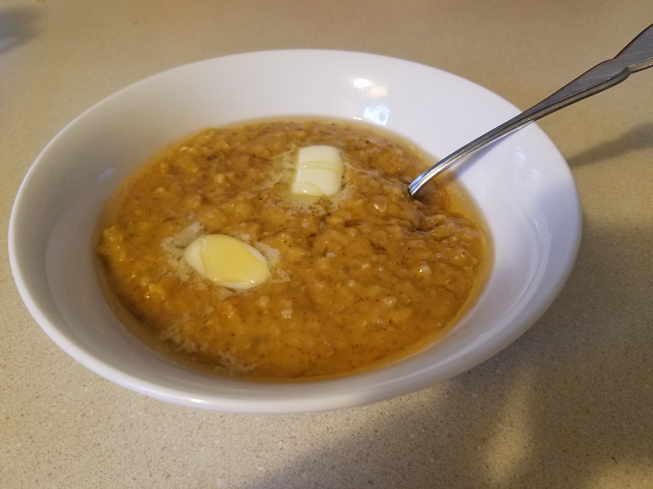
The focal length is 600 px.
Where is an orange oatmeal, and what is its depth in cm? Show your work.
Position in the image: (308, 246)
Edge pixels: (96, 246), (488, 259)
Span in the image = √((488 − 96)² + (259 − 246)²) = 392 px
Actual span ≈ 14.5 cm
Depth = focal length × actual span / span in the image = 600 × 14.5 / 392 = 22.2 cm
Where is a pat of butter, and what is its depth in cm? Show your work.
Position in the image: (227, 261)
Edge pixels: (186, 248), (269, 276)
Span in the image = √((269 − 186)² + (276 − 248)²) = 88 px
Actual span ≈ 3.2 cm
Depth = focal length × actual span / span in the image = 600 × 3.2 / 88 = 21.8 cm
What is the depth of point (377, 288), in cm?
20.6
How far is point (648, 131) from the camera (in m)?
0.290
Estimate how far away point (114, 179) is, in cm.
24.0
